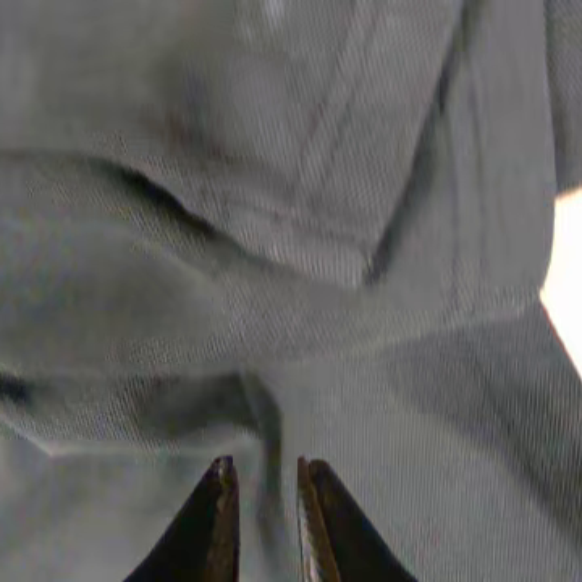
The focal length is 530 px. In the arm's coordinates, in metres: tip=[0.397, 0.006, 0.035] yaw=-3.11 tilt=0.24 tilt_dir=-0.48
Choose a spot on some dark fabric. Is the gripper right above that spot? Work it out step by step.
Dark fabric: pixel (60, 328)
Where the gripper would land: (314, 378)
Offset right in the image ≈ -0.070 m
Offset up in the image ≈ 0.008 m
Image right, in the arm's axes = (cos(yaw), sin(yaw)) = (cos(-3.11), sin(-3.11)) = (-1.000, -0.032)
Image up, in the arm's axes = (-sin(yaw), cos(yaw)) = (0.032, -1.000)
Move = offset right * image right + offset up * image up = -0.070 * (-1.000, -0.032) + 0.008 * (0.032, -1.000) = (0.070, -0.006) m
Target = tip + move = (0.397, 0.006) + (0.070, -0.006) = (0.467, 0.000) m
Distance to move = sqrt(0.070^2 + (-0.006)^2) = 0.070 m
Lined up (within 0.02 m)? 0.070 >= 0.02, so no
